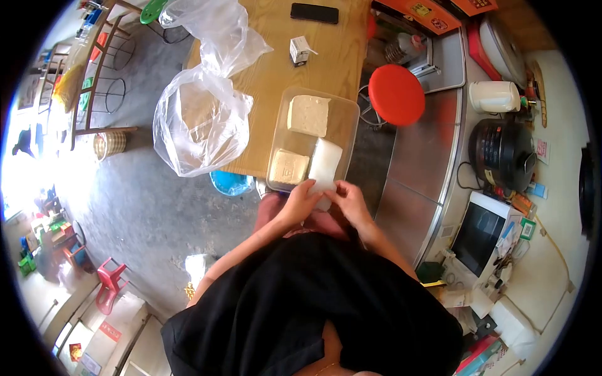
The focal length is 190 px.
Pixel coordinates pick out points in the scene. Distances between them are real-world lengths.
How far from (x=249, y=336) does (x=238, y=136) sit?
0.396 metres

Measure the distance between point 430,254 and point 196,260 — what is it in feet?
5.298

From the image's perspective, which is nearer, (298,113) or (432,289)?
(298,113)

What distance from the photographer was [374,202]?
147.9cm

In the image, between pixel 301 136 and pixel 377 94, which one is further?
pixel 377 94

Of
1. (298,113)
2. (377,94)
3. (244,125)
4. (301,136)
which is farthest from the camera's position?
(377,94)

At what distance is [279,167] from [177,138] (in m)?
0.311

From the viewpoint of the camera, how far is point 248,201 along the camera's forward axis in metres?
1.387

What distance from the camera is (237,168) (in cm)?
60.3

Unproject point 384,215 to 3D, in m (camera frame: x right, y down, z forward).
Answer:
(0.566, 0.162, 1.179)

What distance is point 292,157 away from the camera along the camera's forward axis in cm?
54.4

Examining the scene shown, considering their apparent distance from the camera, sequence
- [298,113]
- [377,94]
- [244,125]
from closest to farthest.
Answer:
1. [244,125]
2. [298,113]
3. [377,94]

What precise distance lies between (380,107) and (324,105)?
18.77 inches

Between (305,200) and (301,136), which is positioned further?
(301,136)

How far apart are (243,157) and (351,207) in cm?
36.5

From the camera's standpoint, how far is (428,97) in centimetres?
81.6

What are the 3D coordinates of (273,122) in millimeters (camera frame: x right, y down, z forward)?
(-79, -208, 561)

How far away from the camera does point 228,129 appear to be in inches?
17.74

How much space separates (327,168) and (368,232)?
20.8 centimetres

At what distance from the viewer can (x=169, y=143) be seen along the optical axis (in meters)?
0.332

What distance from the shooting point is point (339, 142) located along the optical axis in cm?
57.5

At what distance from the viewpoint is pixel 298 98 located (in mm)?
464

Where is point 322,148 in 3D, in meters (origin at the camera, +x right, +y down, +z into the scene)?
(0.065, -0.116, 0.512)
